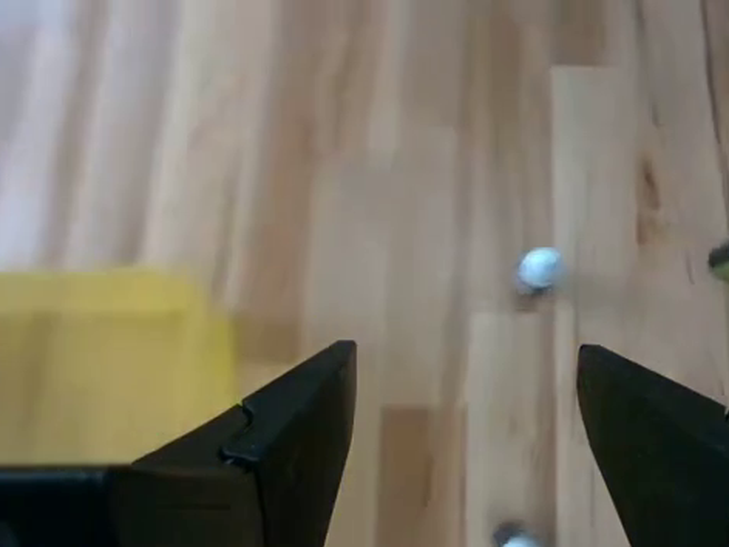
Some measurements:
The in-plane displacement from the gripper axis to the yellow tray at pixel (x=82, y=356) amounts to 19.4 centimetres to the left and 7.0 centimetres down.
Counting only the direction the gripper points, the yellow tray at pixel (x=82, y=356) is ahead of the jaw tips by 13.5 centimetres.
